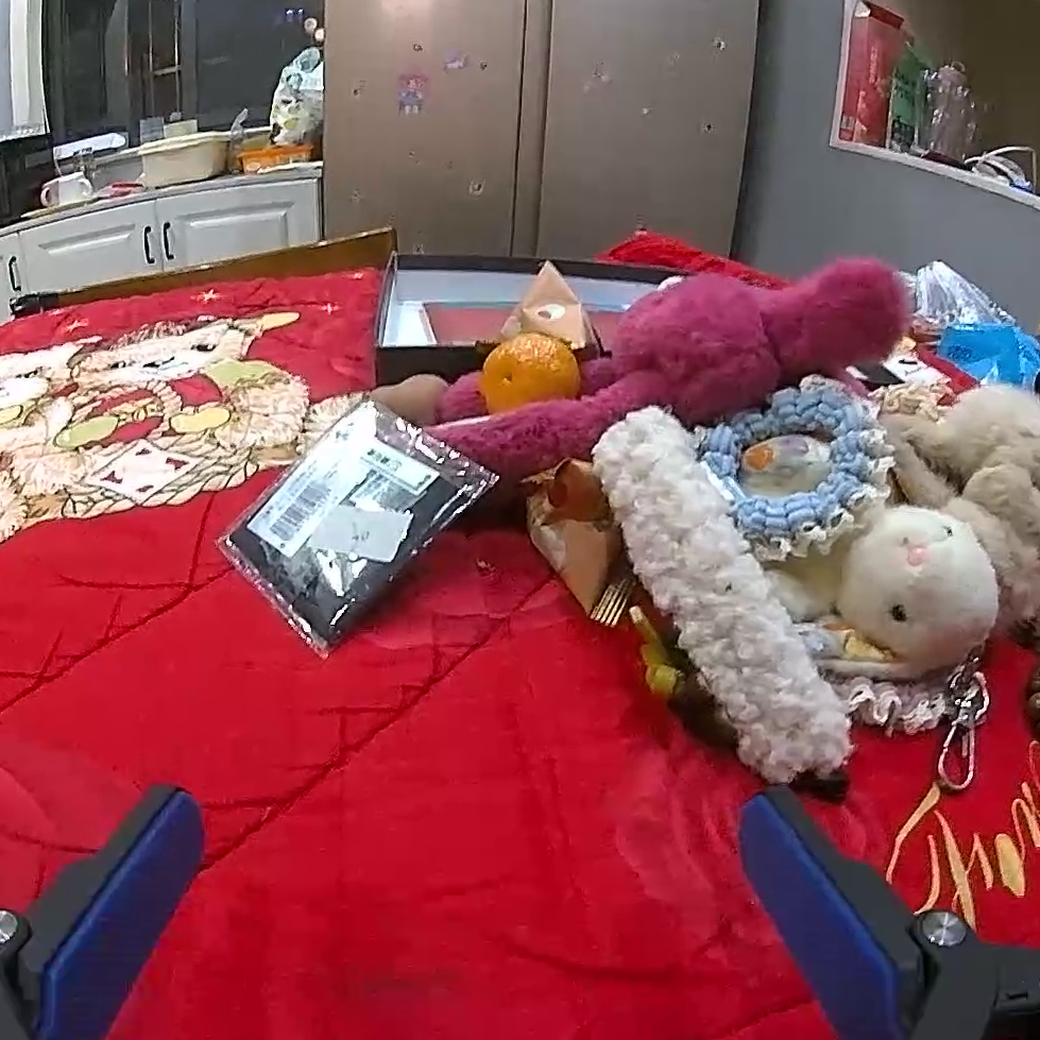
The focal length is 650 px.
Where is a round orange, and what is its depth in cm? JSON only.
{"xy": [532, 367], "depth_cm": 23.2}
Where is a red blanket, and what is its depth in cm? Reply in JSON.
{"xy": [467, 975], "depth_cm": 12.1}
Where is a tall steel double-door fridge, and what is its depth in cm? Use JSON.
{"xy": [538, 45], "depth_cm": 93.4}
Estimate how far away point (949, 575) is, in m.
0.15
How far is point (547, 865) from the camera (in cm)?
14.2
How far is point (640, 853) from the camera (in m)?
0.14
